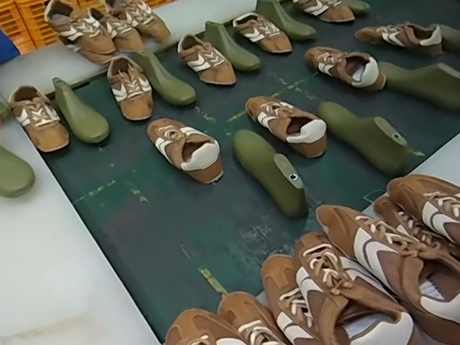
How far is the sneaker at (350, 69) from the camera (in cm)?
103.3
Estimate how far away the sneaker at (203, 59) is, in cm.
109.2
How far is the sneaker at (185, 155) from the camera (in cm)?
83.9
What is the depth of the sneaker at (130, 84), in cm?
100.7
